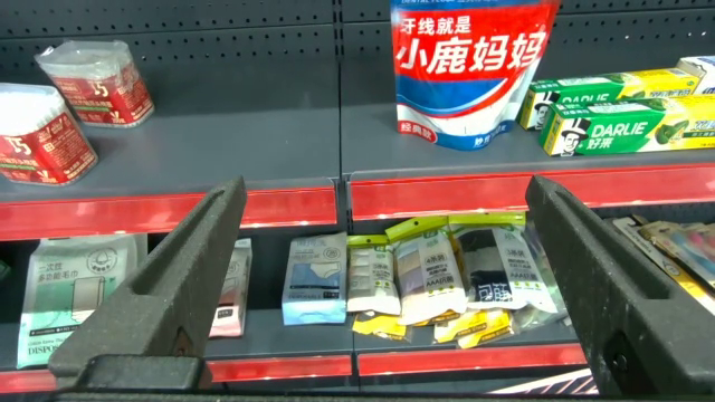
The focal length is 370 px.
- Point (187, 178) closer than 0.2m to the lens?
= No.
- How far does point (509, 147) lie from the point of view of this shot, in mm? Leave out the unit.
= 395
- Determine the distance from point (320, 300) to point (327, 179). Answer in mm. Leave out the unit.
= 389
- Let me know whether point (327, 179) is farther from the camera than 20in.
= No.
